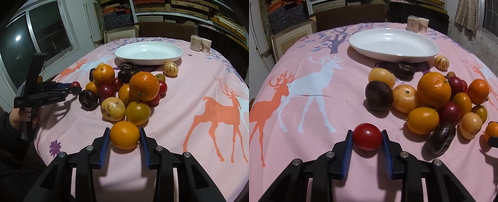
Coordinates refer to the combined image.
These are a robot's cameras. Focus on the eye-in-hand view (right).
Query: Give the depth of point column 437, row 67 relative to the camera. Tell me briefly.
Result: Roughly 24.5cm.
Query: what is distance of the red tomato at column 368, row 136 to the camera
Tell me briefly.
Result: 10.5cm.
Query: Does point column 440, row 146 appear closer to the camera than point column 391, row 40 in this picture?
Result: yes
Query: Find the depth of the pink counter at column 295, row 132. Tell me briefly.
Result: Approximately 13.0cm.
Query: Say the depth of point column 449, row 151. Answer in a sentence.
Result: It's about 11.4cm away.
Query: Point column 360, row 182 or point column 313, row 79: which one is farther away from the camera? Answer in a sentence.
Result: I think point column 313, row 79.
